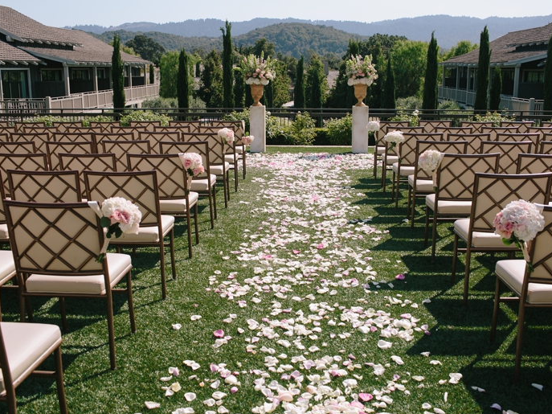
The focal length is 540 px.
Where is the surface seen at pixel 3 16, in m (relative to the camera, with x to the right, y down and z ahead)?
(-15.62, -10.92, 30.89)

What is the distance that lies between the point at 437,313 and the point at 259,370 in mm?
1813

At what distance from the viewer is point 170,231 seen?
5.56 meters

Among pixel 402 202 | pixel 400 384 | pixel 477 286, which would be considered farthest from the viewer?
pixel 402 202

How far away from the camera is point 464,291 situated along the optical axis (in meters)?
4.82

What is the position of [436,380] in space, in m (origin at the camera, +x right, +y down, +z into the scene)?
(1.10, 1.19, 3.67)

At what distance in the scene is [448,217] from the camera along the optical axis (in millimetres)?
6465

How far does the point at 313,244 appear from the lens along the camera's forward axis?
6709mm

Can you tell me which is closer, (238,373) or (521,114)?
(238,373)

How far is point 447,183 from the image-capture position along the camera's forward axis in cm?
602

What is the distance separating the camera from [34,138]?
852 centimetres

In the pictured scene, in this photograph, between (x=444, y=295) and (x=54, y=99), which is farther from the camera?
(x=54, y=99)

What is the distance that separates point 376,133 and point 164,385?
7843 millimetres

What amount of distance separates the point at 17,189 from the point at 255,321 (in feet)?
8.14

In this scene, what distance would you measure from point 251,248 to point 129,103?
1363 inches

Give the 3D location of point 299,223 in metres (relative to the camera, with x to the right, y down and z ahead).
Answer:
(0.33, 0.23, 7.67)

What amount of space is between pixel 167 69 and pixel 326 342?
204 ft

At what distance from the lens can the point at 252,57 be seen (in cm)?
1466

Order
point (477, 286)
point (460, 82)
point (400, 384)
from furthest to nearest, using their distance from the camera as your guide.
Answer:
point (460, 82) > point (477, 286) > point (400, 384)

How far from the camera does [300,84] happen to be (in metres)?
37.9

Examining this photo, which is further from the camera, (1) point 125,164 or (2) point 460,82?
(2) point 460,82

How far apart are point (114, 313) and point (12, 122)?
26.9ft

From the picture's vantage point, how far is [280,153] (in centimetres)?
1467
